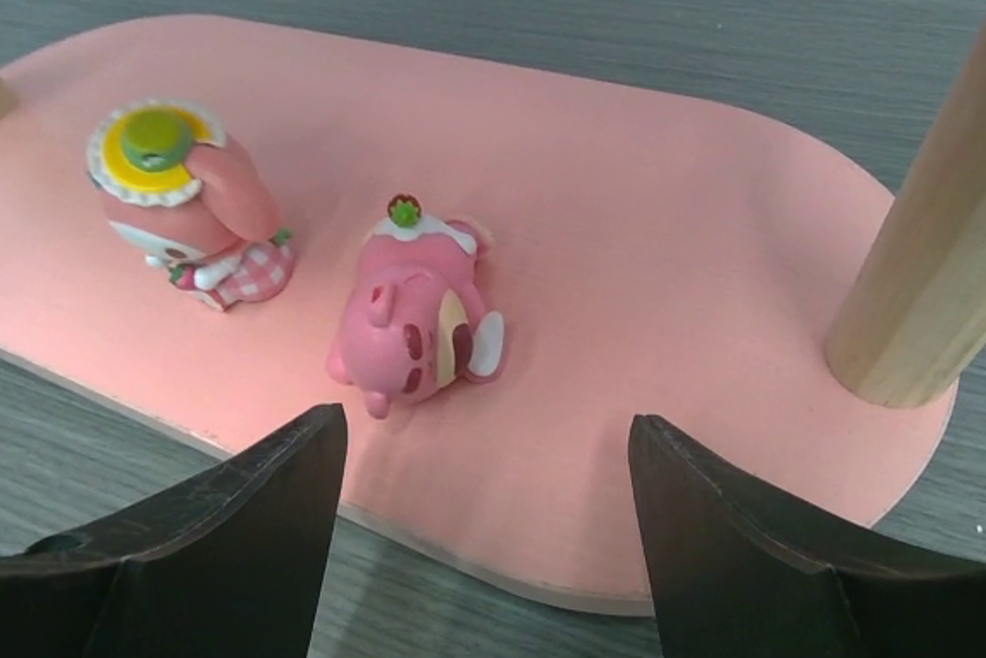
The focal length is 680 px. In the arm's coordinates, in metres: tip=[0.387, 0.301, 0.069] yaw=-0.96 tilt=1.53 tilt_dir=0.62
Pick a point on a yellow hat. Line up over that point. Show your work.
Yellow hat: pixel (138, 147)
Going straight down, the gripper lands at: (493, 476)
Error right in the picture ≈ -0.079 m
Error up in the picture ≈ 0.060 m
Picture right, in the arm's axes = (cos(yaw), sin(yaw)) = (cos(-0.96), sin(-0.96)) = (0.574, -0.819)
Picture up, in the arm's axes = (-sin(yaw), cos(yaw)) = (0.819, 0.574)
Move = error right × picture right + error up × picture up = -0.079 × (0.574, -0.819) + 0.060 × (0.819, 0.574) = (0.004, 0.099) m
Target = tip + move = (0.387, 0.301) + (0.004, 0.099) = (0.391, 0.400) m
Length of the move = √(0.004² + 0.099²) = 0.099 m
Lined up before the move (within 0.02 m)? 0.099 ≥ 0.02, so no
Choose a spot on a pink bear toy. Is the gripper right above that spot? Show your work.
Pink bear toy: pixel (417, 326)
Going straight down, the gripper lands at: (493, 476)
Error right in the picture ≈ -0.013 m
Error up in the picture ≈ 0.023 m
Picture right, in the arm's axes = (cos(yaw), sin(yaw)) = (cos(-0.96), sin(-0.96)) = (0.574, -0.819)
Picture up, in the arm's axes = (-sin(yaw), cos(yaw)) = (0.819, 0.574)
Move = error right × picture right + error up × picture up = -0.013 × (0.574, -0.819) + 0.023 × (0.819, 0.574) = (0.011, 0.024) m
Target = tip + move = (0.387, 0.301) + (0.011, 0.024) = (0.398, 0.325) m
Length of the move = √(0.011² + 0.024²) = 0.026 m
Lined up (within 0.02 m)? 0.026 ≥ 0.02, so no
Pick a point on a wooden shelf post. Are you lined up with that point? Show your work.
Wooden shelf post: pixel (952, 262)
Going straight down, the gripper lands at: (493, 476)
Error right in the picture ≈ 0.094 m
Error up in the picture ≈ 0.014 m
Picture right, in the arm's axes = (cos(yaw), sin(yaw)) = (cos(-0.96), sin(-0.96)) = (0.574, -0.819)
Picture up, in the arm's axes = (-sin(yaw), cos(yaw)) = (0.819, 0.574)
Move = error right × picture right + error up × picture up = 0.094 × (0.574, -0.819) + 0.014 × (0.819, 0.574) = (0.065, -0.069) m
Target = tip + move = (0.387, 0.301) + (0.065, -0.069) = (0.452, 0.232) m
Length of the move = √(0.065² + (-0.069)²) = 0.095 m
Lined up (within 0.02 m)? 0.095 ≥ 0.02, so no
